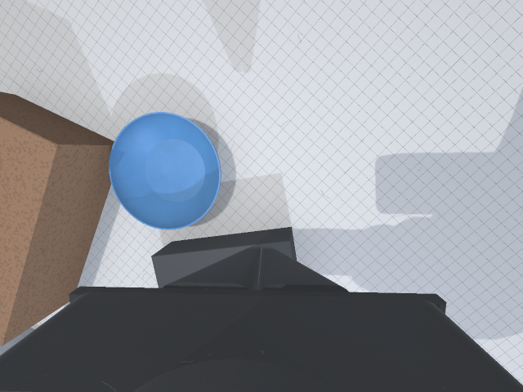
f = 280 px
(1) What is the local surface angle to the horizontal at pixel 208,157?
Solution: 39 degrees.
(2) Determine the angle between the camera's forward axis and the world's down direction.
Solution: 12 degrees.
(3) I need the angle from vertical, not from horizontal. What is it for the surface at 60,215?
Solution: 0 degrees.
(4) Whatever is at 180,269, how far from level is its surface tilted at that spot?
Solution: 0 degrees.
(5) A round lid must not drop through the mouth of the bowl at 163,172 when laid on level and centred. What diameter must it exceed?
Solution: 93 millimetres.
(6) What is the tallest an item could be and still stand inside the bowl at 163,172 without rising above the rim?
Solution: 21 millimetres.
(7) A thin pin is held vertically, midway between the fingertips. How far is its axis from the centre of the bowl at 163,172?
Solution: 96 millimetres.
